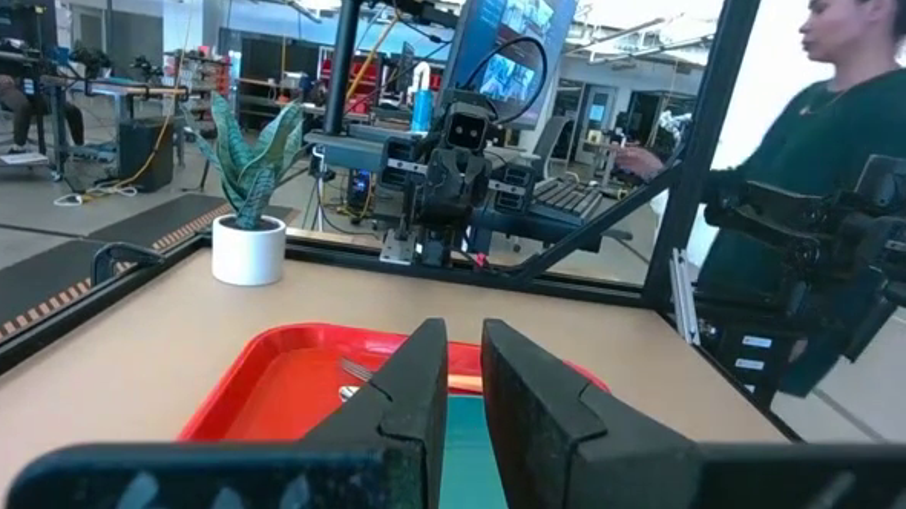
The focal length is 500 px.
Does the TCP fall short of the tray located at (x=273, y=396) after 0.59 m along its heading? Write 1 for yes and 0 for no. 0
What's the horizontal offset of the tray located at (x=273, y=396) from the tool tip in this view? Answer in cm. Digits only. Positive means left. 14.8
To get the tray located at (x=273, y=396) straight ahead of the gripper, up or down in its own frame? down
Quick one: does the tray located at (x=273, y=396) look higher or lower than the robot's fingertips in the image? lower
